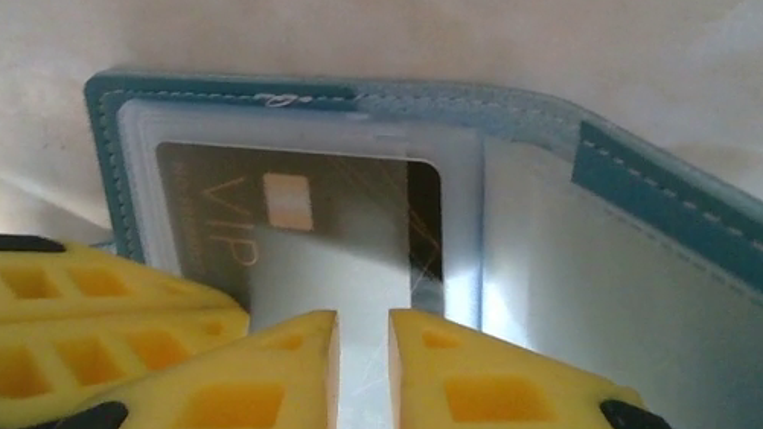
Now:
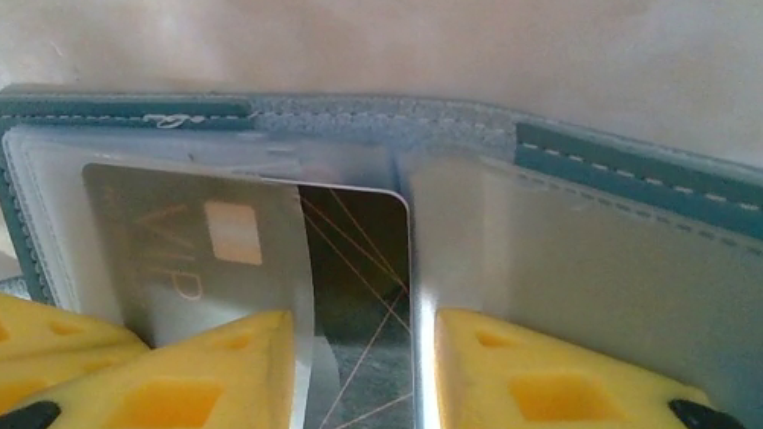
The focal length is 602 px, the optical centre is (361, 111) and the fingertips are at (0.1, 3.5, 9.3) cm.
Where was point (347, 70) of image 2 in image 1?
[451, 59]
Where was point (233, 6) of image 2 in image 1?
[349, 0]
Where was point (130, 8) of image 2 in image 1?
out of view
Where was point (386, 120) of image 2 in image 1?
[480, 106]
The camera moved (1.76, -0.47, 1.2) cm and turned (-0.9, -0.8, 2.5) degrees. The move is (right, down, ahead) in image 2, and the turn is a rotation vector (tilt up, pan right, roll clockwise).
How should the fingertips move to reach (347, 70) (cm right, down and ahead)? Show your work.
Match in image 1: (451, 59)
Lens distortion: small
Without the rotation = (451, 59) rotated by (0.9, 0.8, -2.5) degrees = (457, 45)
Parallax in x = 457 - 347 = 110 px
Pixels from centre = 457 - 361 = 96 px
Depth = (focal length × move right - pixels from centre × move ahead) / parallax = (602 × 1.76 - 96 × 1.2) / 110 = (1059.52 - 115.2) / 110 = 944.32 / 110 = 8.6 cm
Right of the camera = (x - centre x) × depth / focal length = (347 - 361) × 8.6 / 602 = -0.2 cm
Down from the camera = (y - centre y) × depth / focal length = (70 - 111) × 8.6 / 602 = -0.6 cm
Offset = (right, down, depth) - fingertips = (-0.2, -0.6, 8.6) - (0.1, 3.5, 9.3) = (-0.3, -4.1, -0.7) cm
Between the fingers? no
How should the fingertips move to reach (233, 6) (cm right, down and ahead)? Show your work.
Match in image 1: (349, 0)
Lens distortion: small
Without the rotation = (349, 0) rotated by (0.9, 0.8, -2.5) degrees = (352, -9)
Parallax in x = 352 - 233 = 119 px
Pixels from centre = 352 - 361 = -9 px
Depth = (focal length × move right - pixels from centre × move ahead) / parallax = (602 × 1.76 - (-9) × 1.2) / 119 = (1059.52 - (-10.8)) / 119 = 1070.32 / 119 = 9.0 cm
Right of the camera = (x - centre x) × depth / focal length = (233 - 361) × 9.0 / 602 = -1.9 cm
Down from the camera = (y - centre y) × depth / focal length = (6 - 111) × 9.0 / 602 = -1.6 cm
Offset = (right, down, depth) - fingertips = (-1.9, -1.6, 9.0) - (0.1, 3.5, 9.3) = (-2.0, -5.1, -0.3) cm
Between the fingers? no
